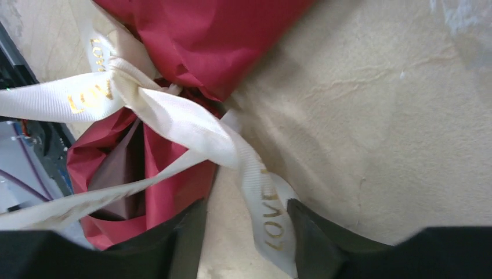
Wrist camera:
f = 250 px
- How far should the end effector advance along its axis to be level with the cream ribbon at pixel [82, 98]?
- 0.02 m
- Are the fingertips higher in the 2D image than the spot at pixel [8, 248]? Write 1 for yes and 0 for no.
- 1
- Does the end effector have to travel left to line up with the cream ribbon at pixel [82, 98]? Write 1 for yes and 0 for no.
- 1
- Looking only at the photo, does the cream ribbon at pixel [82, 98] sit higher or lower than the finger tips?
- higher
